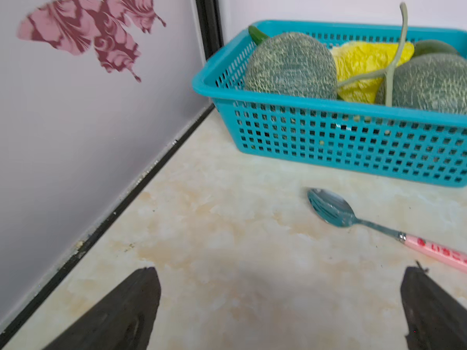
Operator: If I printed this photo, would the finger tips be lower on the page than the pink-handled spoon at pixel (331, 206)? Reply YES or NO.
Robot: YES.
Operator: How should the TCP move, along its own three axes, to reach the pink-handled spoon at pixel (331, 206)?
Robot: Right: 57 mm; down: 81 mm; forward: 135 mm.
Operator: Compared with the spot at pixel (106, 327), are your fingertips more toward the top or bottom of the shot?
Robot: Top.
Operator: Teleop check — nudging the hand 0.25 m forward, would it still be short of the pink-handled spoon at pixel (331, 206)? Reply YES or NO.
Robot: NO.
